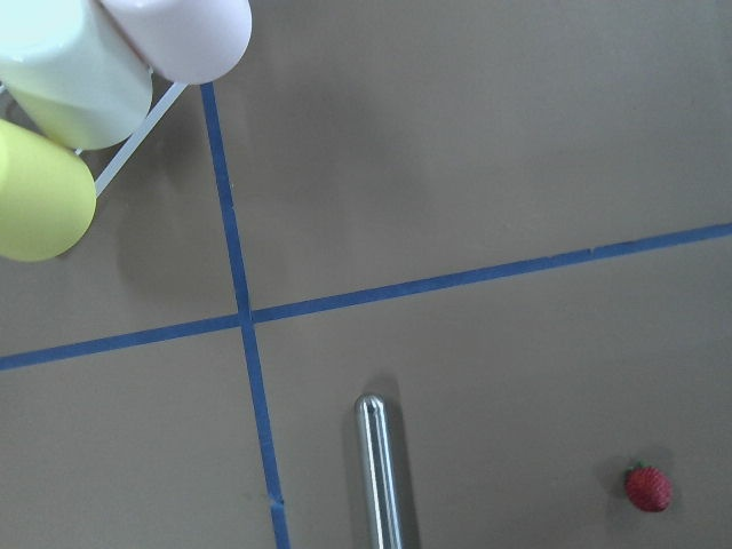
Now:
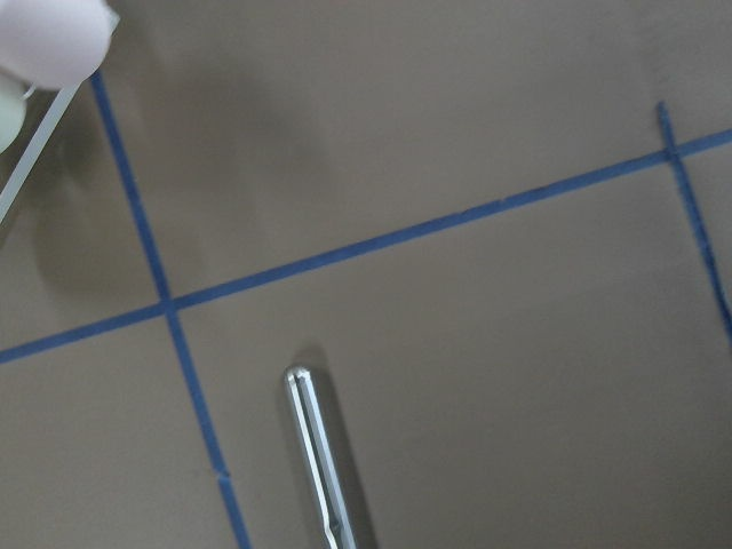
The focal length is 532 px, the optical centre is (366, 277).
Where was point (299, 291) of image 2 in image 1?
[380, 318]
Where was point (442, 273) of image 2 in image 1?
[526, 318]
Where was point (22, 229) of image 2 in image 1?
[107, 221]
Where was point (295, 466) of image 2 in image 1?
[355, 499]
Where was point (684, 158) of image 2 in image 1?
out of view
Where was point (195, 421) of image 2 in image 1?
[256, 440]
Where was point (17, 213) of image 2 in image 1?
[104, 205]
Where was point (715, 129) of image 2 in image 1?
out of view
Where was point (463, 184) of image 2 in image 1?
[557, 231]
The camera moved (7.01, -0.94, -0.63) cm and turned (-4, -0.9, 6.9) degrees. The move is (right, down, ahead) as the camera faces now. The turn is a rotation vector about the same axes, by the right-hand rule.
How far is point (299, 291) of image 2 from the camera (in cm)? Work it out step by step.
Match in image 1: (380, 318)
Lens distortion: small
Without the rotation = (380, 318) rotated by (4, 0.9, -6.9) degrees = (391, 278)
Disparity in x = 391 - 299 = 92 px
Pixels from centre = 391 - 366 = 25 px
Depth = (focal length * move right - pixels from centre * move ahead) / disparity = (532 * 7.01 - 25 * (-0.63)) / 92 = (3729.32 - (-15.75)) / 92 = 3745.07 / 92 = 40.7 cm
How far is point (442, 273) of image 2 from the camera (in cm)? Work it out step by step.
Match in image 1: (526, 318)
Lens distortion: small
Without the rotation = (526, 318) rotated by (4, 0.9, -6.9) degrees = (536, 261)
Disparity in x = 536 - 442 = 94 px
Pixels from centre = 536 - 366 = 170 px
Depth = (focal length * move right - pixels from centre * move ahead) / disparity = (532 * 7.01 - 170 * (-0.63)) / 94 = (3729.32 - (-107.1)) / 94 = 3836.42 / 94 = 40.8 cm
